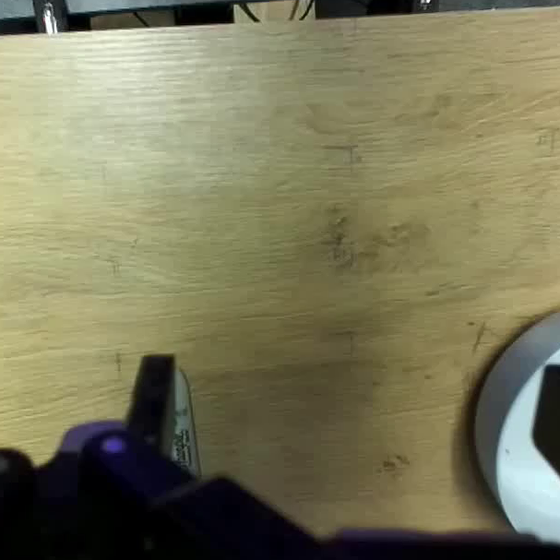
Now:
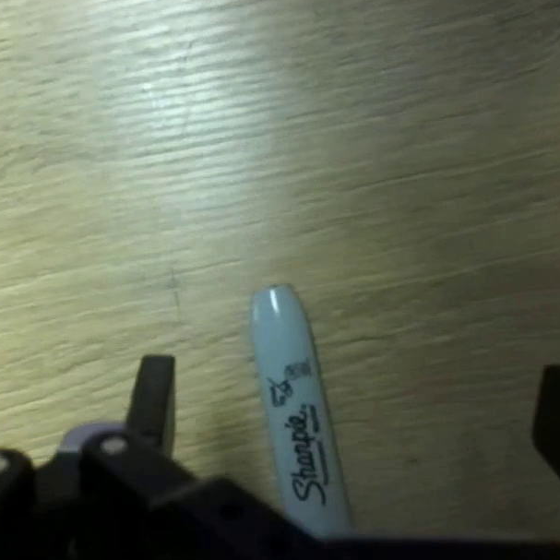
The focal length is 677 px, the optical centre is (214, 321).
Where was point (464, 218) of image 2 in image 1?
[270, 341]
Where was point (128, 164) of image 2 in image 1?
[97, 298]
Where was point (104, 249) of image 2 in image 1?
[81, 340]
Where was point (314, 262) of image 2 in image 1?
[193, 356]
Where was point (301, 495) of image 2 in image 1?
hidden
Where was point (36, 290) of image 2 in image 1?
[41, 358]
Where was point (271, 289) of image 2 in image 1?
hidden
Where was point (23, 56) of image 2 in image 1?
[40, 233]
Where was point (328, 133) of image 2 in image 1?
[206, 293]
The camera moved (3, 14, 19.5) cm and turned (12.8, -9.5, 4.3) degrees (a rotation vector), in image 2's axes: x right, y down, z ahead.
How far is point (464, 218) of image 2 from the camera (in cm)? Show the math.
In image 1: (270, 341)
Lens distortion: small
Without the rotation = (270, 341) rotated by (-12.8, 9.5, -4.3) degrees = (397, 490)
Parallax in y = 490 - 218 = 272 px
Pixels from centre = 490 - 321 = 169 px
Depth = (focal length * move down - pixels from centre * move ahead) / parallax = (677 * 14 - 169 * 19.5) / 272 = (9478 - 3295.5) / 272 = 6182.5 / 272 = 22.7 cm
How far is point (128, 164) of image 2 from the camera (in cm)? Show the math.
In image 1: (97, 298)
Lens distortion: small
Without the rotation = (97, 298) rotated by (-12.8, 9.5, -4.3) degrees = (214, 455)
Parallax in y = 455 - 164 = 291 px
Pixels from centre = 455 - 321 = 134 px
Depth = (focal length * move down - pixels from centre * move ahead) / parallax = (677 * 14 - 134 * 19.5) / 291 = (9478 - 2613) / 291 = 6865 / 291 = 23.6 cm
